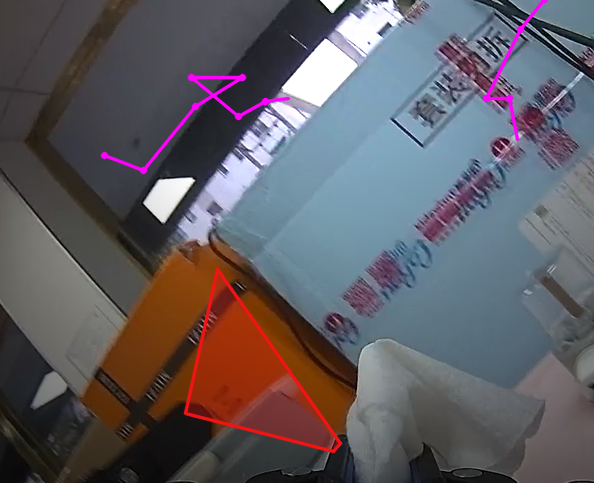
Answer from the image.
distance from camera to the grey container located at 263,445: 16 centimeters
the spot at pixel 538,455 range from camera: 28 centimeters
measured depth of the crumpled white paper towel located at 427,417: 12 centimeters
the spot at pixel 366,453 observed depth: 11 centimeters
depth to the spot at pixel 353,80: 43 centimeters
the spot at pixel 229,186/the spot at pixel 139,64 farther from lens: The spot at pixel 229,186
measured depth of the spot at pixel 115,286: 218 centimeters
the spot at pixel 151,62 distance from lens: 306 centimeters
